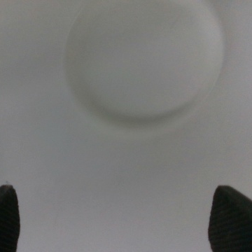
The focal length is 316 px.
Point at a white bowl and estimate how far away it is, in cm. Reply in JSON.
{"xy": [144, 59], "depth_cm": 39.0}
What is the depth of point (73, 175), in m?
0.385
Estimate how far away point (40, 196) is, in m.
0.387
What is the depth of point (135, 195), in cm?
36.4
